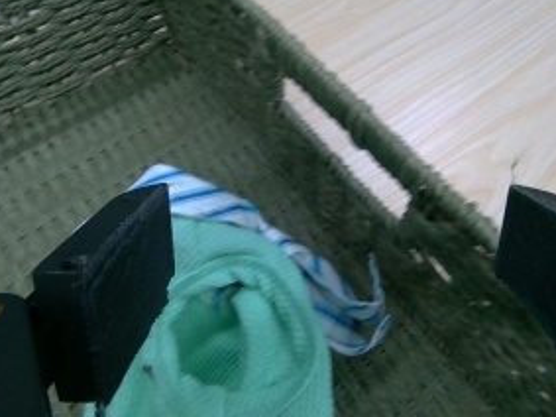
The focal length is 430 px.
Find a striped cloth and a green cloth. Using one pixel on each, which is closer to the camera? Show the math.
Striped cloth: at (315, 270), depth ≈ 21.2 cm
Green cloth: at (262, 339), depth ≈ 18.0 cm
Depths: 18.0 < 21.2
Answer: green cloth
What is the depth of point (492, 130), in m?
0.29
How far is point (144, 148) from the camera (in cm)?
27.6
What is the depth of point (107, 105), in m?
0.29
